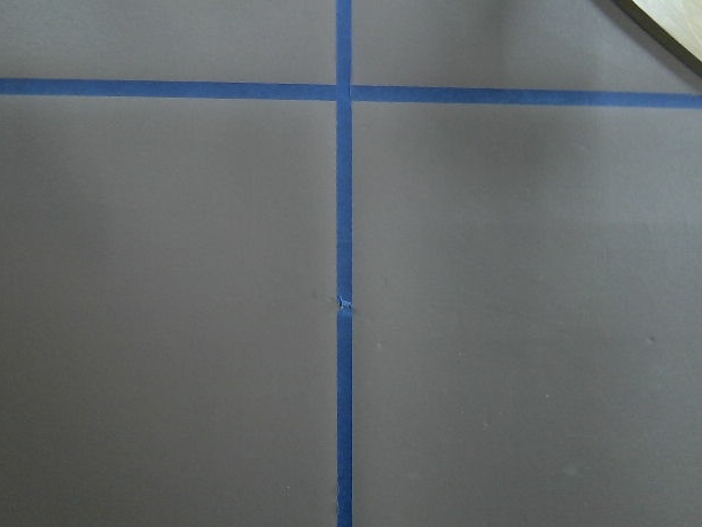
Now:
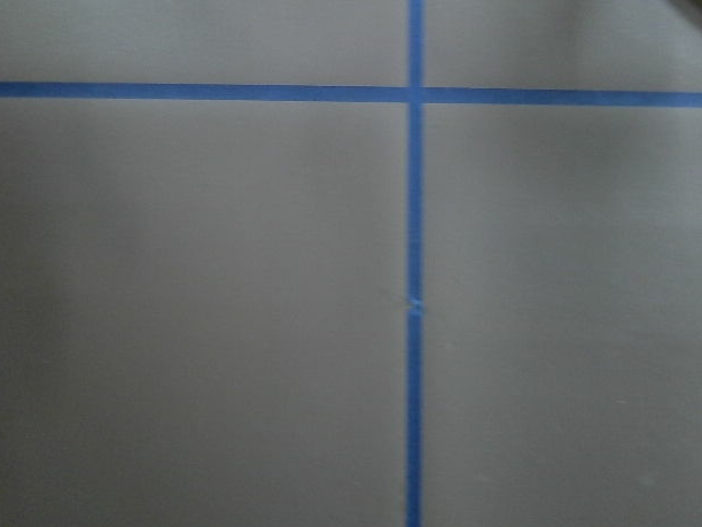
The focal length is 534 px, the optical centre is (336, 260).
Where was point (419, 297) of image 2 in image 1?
[349, 298]
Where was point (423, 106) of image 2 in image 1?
[352, 104]
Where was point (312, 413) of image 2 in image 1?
[242, 418]
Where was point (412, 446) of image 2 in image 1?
[344, 447]
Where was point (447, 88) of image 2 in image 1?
[375, 86]
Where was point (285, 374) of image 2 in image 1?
[213, 379]
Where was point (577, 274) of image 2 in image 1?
[505, 273]
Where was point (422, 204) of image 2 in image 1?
[351, 204]
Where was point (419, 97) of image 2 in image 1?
[347, 95]
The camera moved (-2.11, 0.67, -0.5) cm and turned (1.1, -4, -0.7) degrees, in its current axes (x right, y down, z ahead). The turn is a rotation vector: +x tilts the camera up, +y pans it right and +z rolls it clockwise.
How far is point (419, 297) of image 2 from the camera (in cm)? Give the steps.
Same point in image 1: (349, 298)
Lens distortion: small
Without the rotation = (349, 298) rotated by (-1.1, 4, 0.7) degrees = (386, 309)
Disparity in x = 386 - 419 = -33 px
Pixels from centre = 386 - 336 = 50 px
Depth = (focal length · move right - pixels from centre · move ahead) / disparity = (534 · (-2.11) - 50 · (-0.5)) / (-33) = (-1126.74 - (-25)) / (-33) = -1101.74 / (-33) = 33.4 cm
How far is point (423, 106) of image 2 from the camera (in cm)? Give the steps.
Same point in image 1: (352, 104)
Lens distortion: small
Without the rotation = (352, 104) rotated by (-1.1, 4, 0.7) degrees = (391, 115)
Disparity in x = 391 - 423 = -32 px
Pixels from centre = 391 - 336 = 55 px
Depth = (focal length · move right - pixels from centre · move ahead) / disparity = (534 · (-2.11) - 55 · (-0.5)) / (-32) = (-1126.74 - (-27.5)) / (-32) = -1099.24 / (-32) = 34.4 cm
